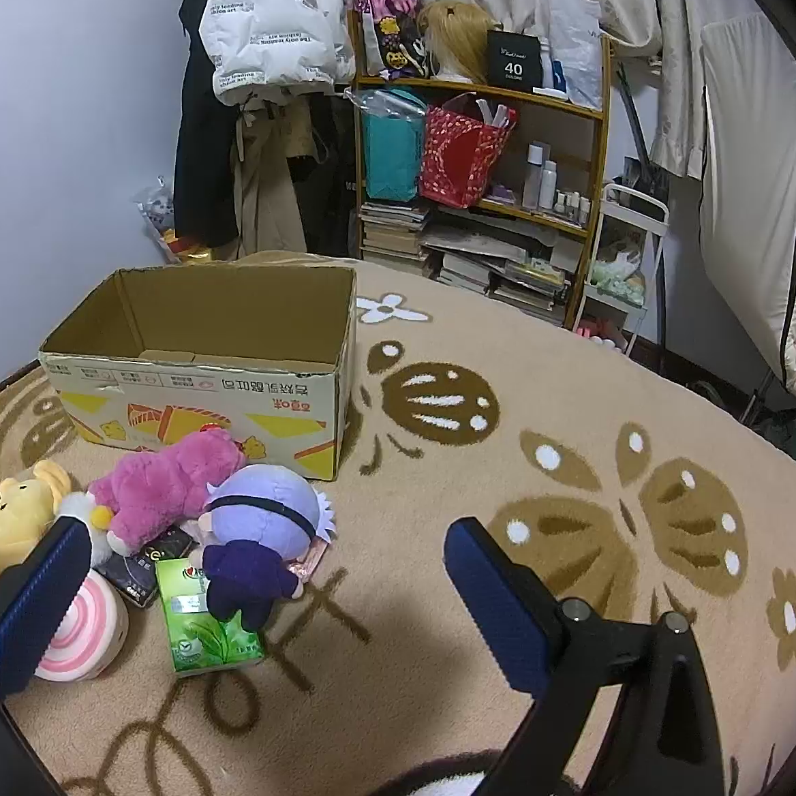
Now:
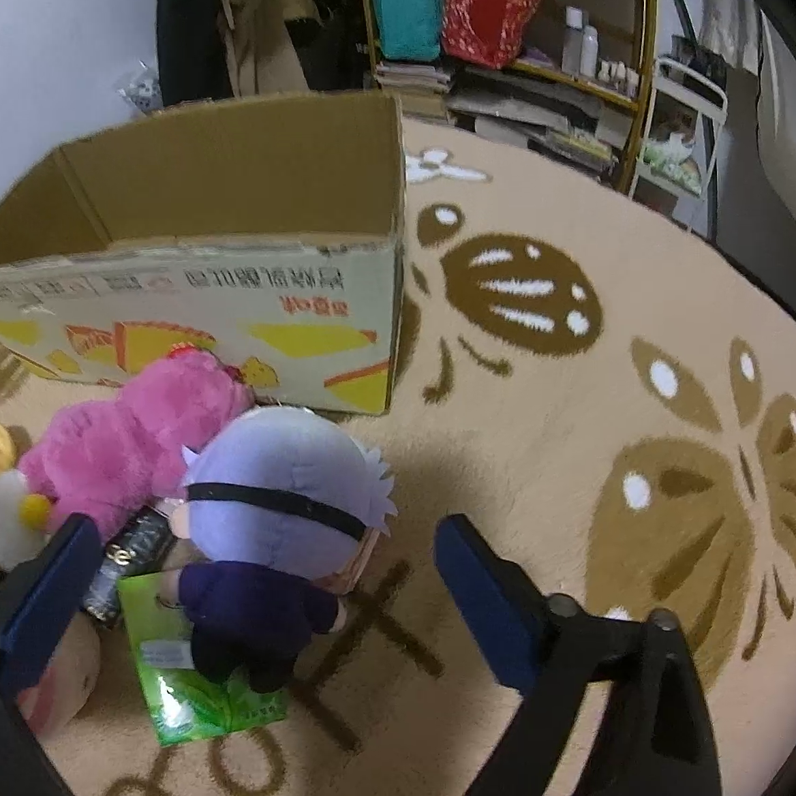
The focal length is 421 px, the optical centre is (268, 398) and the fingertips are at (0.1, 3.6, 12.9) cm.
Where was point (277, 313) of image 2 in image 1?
[269, 408]
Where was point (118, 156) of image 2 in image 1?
[162, 289]
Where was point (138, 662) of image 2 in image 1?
[168, 610]
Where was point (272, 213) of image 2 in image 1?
[266, 343]
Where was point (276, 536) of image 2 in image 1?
[263, 524]
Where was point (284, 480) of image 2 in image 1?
[270, 494]
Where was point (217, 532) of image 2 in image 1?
[230, 523]
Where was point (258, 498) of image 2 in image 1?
[255, 502]
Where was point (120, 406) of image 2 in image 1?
[169, 456]
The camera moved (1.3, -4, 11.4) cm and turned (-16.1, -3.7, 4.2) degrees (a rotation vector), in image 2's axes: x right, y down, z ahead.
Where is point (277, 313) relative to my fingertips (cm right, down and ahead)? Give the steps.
In image 1: (269, 408)
Lens distortion: small
Without the rotation = (269, 408) rotated by (16.1, 3.7, -4.2) degrees = (293, 286)
Parallax in y = 286 - 313 = -27 px
Pixels from centre = 286 - 398 = -112 px
Depth = (focal length × move down - pixels from centre × move ahead) / parallax = (421 × (-4) - (-112) × 11.4) / (-27) = (-1684 - (-1276.8)) / (-27) = -407.2 / (-27) = 15.1 cm
Right of the camera = (x - centre x) × depth / focal length = (277 - 268) × 15.1 / 421 = 0.3 cm
Down from the camera = (y - centre y) × depth / focal length = (313 - 398) × 15.1 / 421 = -3.0 cm
From the fingertips = (right, down, depth) - fingertips = (0.3, -3.0, 15.1) - (0.1, 3.6, 12.9) = (0.2, -6.6, 2.2) cm
Between the fingers? no
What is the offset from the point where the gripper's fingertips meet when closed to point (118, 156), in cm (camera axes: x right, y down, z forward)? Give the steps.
In image 1: (162, 289)
Lens distortion: too large to triangulate
Estimated depth ≈ 24.7 cm
Right of the camera ≈ -10.6 cm
Down from the camera ≈ -17.1 cm
From the fingertips = (right, down, depth) - fingertips = (-10.6, -17.1, 24.7) - (0.1, 3.6, 12.9) = (-10.7, -20.7, 11.8) cm
Between the fingers? no
